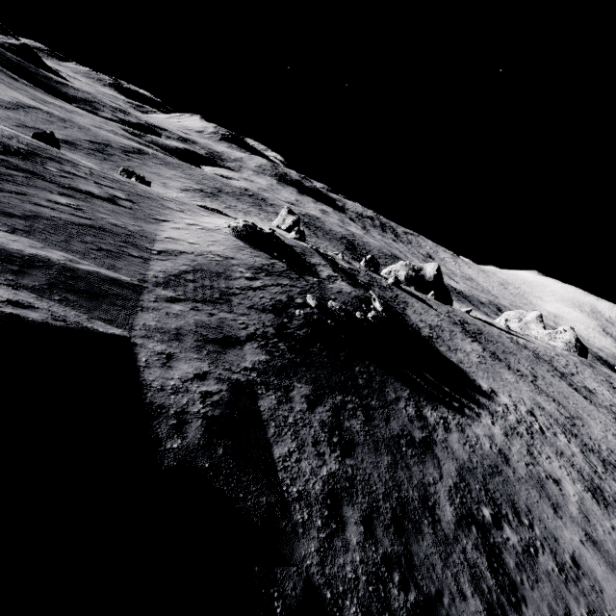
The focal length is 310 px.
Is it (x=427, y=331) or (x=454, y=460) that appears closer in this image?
(x=454, y=460)

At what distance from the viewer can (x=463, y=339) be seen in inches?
1351

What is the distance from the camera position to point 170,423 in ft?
21.5

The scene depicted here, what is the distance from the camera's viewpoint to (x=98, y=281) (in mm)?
10000

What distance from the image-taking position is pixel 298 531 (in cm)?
646

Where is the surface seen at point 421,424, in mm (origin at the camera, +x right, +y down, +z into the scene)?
(5313, 5494, 14469)

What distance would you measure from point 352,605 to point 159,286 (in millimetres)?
11558

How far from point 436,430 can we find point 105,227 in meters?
18.0

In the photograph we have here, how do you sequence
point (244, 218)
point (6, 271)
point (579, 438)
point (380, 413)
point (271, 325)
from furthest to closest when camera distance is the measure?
1. point (244, 218)
2. point (579, 438)
3. point (271, 325)
4. point (380, 413)
5. point (6, 271)

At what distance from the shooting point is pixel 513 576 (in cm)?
910

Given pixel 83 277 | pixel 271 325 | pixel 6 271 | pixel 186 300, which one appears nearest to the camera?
pixel 6 271

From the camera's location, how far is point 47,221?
11.6 m

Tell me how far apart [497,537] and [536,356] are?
4574 centimetres

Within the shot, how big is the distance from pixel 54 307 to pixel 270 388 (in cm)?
647

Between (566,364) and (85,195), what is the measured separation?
6821cm

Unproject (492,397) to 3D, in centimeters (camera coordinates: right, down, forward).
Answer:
(1344, 656, 2245)

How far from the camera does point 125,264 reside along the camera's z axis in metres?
12.4

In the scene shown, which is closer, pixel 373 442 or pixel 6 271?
pixel 6 271

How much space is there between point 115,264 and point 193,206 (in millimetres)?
18035

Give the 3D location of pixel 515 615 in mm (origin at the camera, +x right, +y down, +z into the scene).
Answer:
(5335, 7909, 7922)

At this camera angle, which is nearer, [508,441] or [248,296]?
[248,296]

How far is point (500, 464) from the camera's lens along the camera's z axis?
48.4ft

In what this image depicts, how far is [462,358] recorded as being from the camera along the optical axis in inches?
1091
